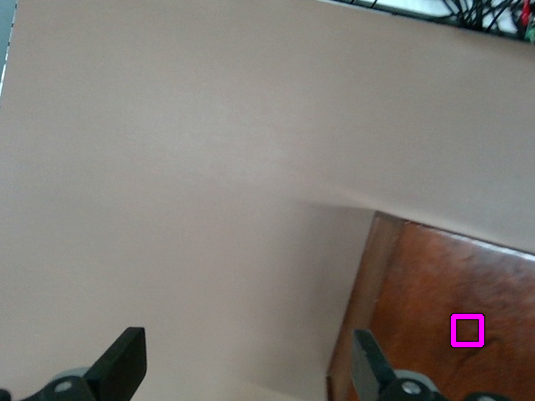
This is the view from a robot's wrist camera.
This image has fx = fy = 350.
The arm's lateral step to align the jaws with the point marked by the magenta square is 264 mm right.
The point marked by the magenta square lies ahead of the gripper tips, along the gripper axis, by 275 mm.
